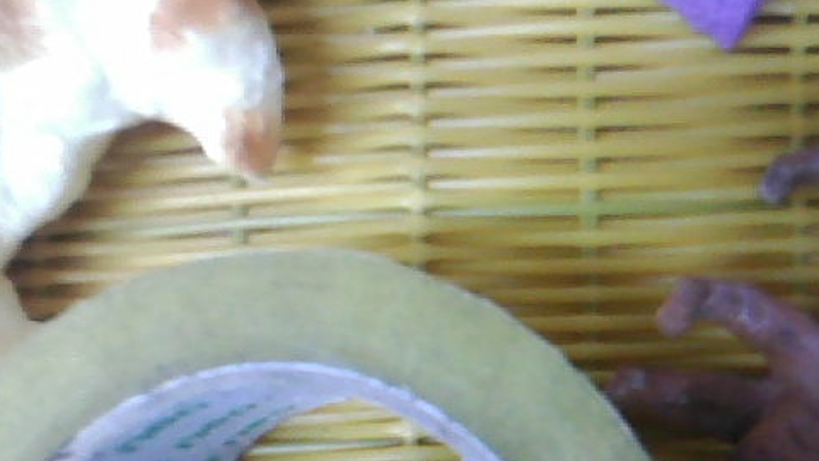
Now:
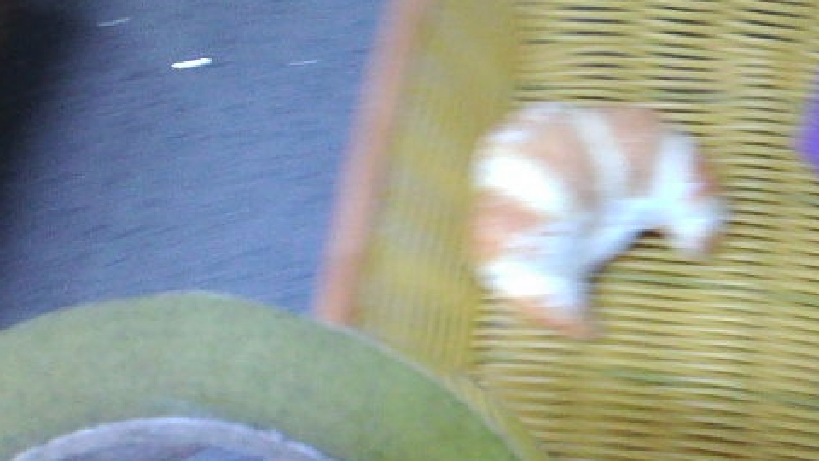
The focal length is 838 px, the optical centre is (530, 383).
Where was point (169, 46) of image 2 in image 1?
out of view
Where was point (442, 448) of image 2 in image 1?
moved
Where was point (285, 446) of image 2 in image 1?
moved
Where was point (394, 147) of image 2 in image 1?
out of view
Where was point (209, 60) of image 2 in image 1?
out of view
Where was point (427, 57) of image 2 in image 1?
out of view
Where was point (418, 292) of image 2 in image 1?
out of view
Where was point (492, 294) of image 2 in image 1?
out of view
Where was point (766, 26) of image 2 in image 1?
out of view
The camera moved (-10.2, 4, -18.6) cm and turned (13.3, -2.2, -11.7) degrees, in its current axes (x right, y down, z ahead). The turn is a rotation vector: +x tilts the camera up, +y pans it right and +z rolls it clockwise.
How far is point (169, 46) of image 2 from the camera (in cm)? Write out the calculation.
Match in image 1: out of view, so can't triangulate
Depth ≈ 40.5 cm
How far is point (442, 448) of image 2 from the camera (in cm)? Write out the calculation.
Match in image 1: it moved, so can't triangulate
Depth ≈ 9.8 cm
